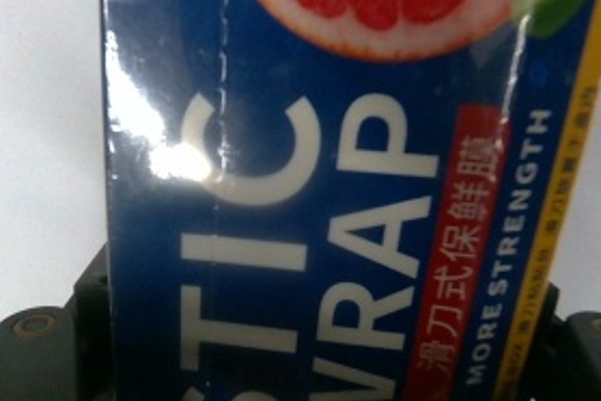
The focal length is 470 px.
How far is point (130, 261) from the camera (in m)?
0.06
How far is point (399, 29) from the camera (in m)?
0.05
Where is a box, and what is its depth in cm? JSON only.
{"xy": [304, 210], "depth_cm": 5.9}
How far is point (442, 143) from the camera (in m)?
0.05
